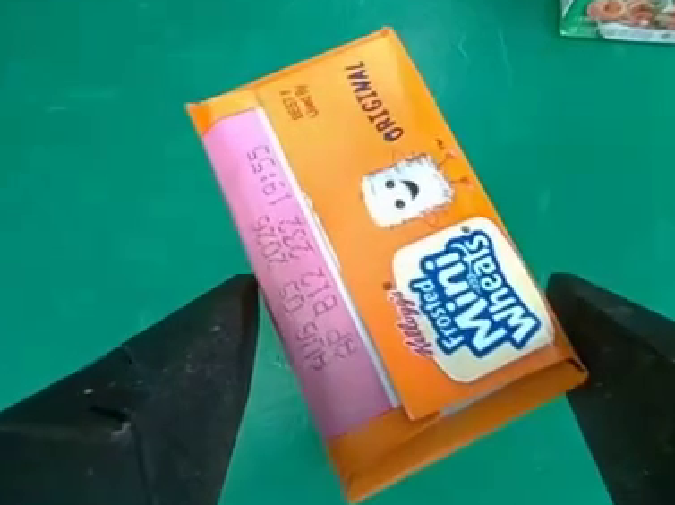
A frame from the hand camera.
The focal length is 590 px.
Q: Ignore everything else; how wide is the orange cereal box?
A: 4.0 centimeters
Q: The length of the orange cereal box is what?
A: 6.9 centimeters
